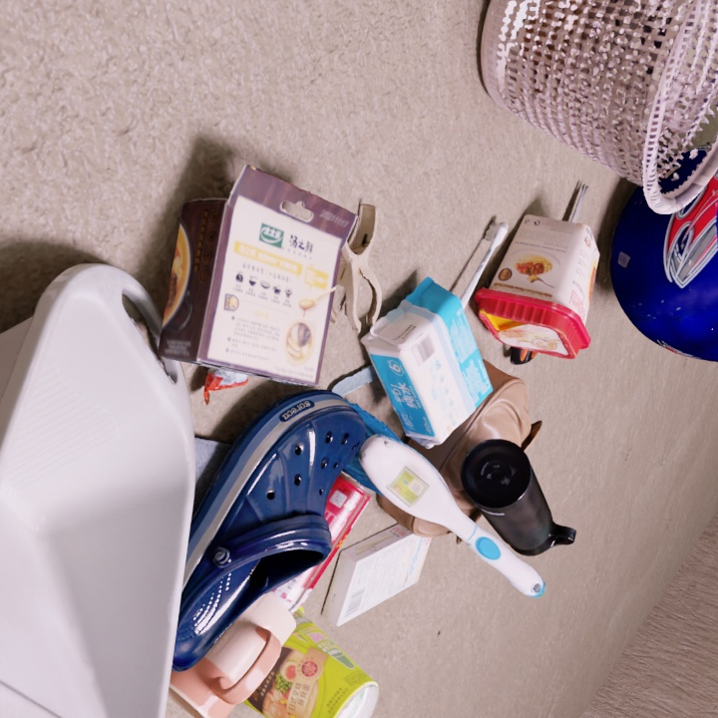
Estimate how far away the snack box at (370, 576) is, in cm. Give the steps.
Edge pixels: (325, 600), (431, 539)
Actual size across the view ≈ 13.9 cm
Apparent size = √((431 - 325)² + (600 - 539)²) = 122 px
Focal length ≈ 920 px
Depth = focal length · actual size / apparent size = 920 · 13.9 / 122 = 104.8 cm
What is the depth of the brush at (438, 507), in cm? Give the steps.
Edge pixels: (361, 445), (545, 587)
Actual size across the view ≈ 22.7 cm
Apparent size = √((545 - 361)² + (587 - 445)²) = 232 px
Depth = focal length · actual size / apparent size = 920 · 22.7 / 232 = 90.0 cm
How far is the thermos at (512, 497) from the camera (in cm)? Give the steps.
Edge pixels: (477, 444), (546, 550)
Actual size across the view ≈ 13.3 cm
Apparent size = √((546 - 477)² + (550 - 444)²) = 126 px
Depth = focal length · actual size / apparent size = 920 · 13.3 / 126 = 97.1 cm
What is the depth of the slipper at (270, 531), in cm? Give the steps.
Edge pixels: (281, 400), (197, 662)
Actual size across the view ≈ 21.5 cm
Apparent size = √((281 - 197)² + (662 - 400)²) = 275 px
Depth = focal length · actual size / apparent size = 920 · 21.5 / 275 = 71.9 cm
